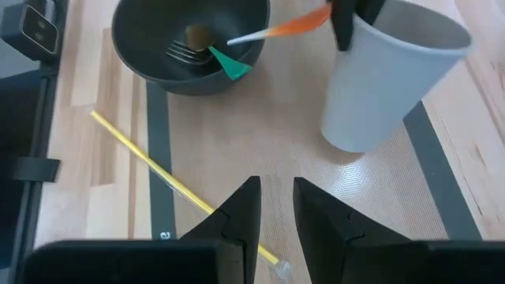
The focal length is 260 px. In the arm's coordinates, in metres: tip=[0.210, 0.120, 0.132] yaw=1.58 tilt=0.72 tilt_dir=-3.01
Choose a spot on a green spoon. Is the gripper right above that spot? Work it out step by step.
Green spoon: pixel (199, 39)
Where the gripper would land: (279, 214)
Gap right in the image ≈ -0.082 m
Gap up in the image ≈ 0.183 m
Image right, in the arm's axes = (cos(yaw), sin(yaw)) = (cos(1.58), sin(1.58)) = (-0.009, 1.000)
Image up, in the arm's axes = (-sin(yaw), cos(yaw)) = (-1.000, -0.009)
Move = gap right × image right + gap up × image up = -0.082 × (-0.009, 1.000) + 0.183 × (-1.000, -0.009) = (-0.182, -0.084) m
New position = tip + move = (0.210, 0.120) + (-0.182, -0.084) = (0.028, 0.036) m
Length of the move = √((-0.182)² + (-0.084)²) = 0.200 m
Lined up (within 0.02 m)? 0.200 ≥ 0.02, so no
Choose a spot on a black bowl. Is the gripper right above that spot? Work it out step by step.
Black bowl: pixel (151, 22)
Where the gripper would land: (279, 214)
Gap right in the image ≈ -0.134 m
Gap up in the image ≈ 0.201 m
Image right, in the arm's axes = (cos(yaw), sin(yaw)) = (cos(1.58), sin(1.58)) = (-0.009, 1.000)
Image up, in the arm's axes = (-sin(yaw), cos(yaw)) = (-1.000, -0.009)
Move = gap right × image right + gap up × image up = -0.134 × (-0.009, 1.000) + 0.201 × (-1.000, -0.009) = (-0.200, -0.136) m
New position = tip + move = (0.210, 0.120) + (-0.200, -0.136) = (0.010, -0.016) m
Length of the move = √((-0.200)² + (-0.136)²) = 0.242 m
Lined up (within 0.02 m)? 0.242 ≥ 0.02, so no
